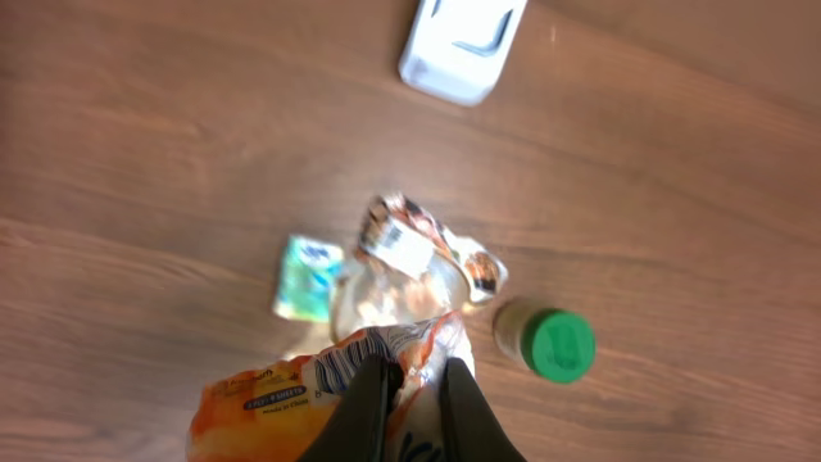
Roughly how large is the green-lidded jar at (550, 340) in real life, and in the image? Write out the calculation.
Physical size: about 10.6 cm
Edges: (496, 314), (592, 361)
Size in pixels = sqrt((592 - 496)^2 + (361 - 314)^2) = 107 px
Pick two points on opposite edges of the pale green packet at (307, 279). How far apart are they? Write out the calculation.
Physical size: about 7.3 cm
Edges: (298, 318), (317, 240)
Size in pixels = sqrt((317 - 298)^2 + (318 - 240)^2) = 80 px
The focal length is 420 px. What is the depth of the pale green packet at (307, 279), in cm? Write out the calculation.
Depth = focal length * physical size / size in pixels = 420 * 7.3 / 80 = 38.3 cm
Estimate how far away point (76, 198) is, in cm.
36.4
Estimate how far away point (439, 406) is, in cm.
7.9
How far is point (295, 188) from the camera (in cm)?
41.0
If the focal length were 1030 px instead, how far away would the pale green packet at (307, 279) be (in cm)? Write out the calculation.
Depth = focal length * physical size / size in pixels = 1030 * 7.3 / 80 = 94.0 cm
